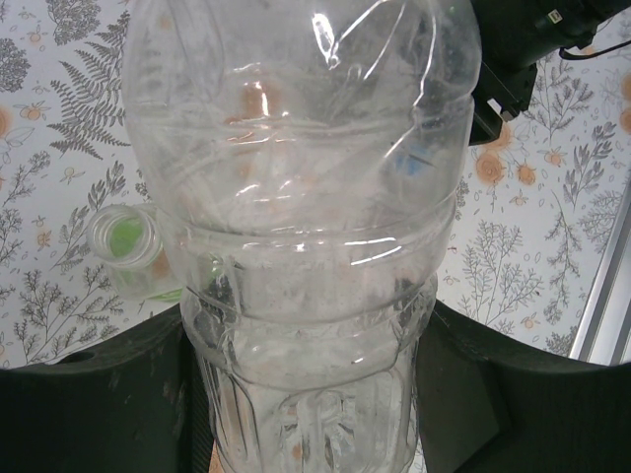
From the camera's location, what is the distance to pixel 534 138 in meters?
0.40

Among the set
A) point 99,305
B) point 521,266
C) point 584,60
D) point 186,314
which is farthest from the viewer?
point 584,60

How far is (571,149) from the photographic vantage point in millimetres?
396

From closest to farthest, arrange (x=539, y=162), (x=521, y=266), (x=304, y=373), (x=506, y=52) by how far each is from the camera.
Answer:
(x=304, y=373) → (x=506, y=52) → (x=521, y=266) → (x=539, y=162)

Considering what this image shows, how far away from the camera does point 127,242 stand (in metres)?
0.19

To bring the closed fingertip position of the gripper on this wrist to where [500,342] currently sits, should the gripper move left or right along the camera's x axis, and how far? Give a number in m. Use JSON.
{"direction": "right", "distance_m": 0.040}

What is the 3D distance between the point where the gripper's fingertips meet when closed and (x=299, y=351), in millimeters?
74

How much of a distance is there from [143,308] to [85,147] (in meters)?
0.16

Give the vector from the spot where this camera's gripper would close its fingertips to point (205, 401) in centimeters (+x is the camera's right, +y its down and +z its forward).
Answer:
(-3.1, 2.8, -4.0)

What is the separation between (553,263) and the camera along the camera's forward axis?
36.9cm

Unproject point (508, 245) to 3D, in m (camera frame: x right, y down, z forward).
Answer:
(0.189, 0.008, 0.369)

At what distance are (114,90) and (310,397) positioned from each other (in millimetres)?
389

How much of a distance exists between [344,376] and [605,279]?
1.333ft

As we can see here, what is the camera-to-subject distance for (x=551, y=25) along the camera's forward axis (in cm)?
21.9

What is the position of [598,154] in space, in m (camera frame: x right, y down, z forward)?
(0.298, -0.086, 0.397)

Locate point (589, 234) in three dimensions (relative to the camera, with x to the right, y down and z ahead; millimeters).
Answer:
(275, -3, 379)

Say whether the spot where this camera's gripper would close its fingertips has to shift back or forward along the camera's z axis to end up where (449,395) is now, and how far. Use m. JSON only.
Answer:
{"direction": "back", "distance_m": 0.063}

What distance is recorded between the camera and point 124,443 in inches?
2.71

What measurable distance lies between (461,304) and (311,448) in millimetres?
309

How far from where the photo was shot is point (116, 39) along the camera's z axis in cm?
37.9

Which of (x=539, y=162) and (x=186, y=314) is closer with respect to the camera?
(x=186, y=314)

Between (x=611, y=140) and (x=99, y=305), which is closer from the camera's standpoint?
(x=99, y=305)

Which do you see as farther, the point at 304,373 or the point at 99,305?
the point at 99,305

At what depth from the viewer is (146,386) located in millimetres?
75

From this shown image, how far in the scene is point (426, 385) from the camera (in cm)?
10.5

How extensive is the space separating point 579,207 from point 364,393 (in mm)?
403
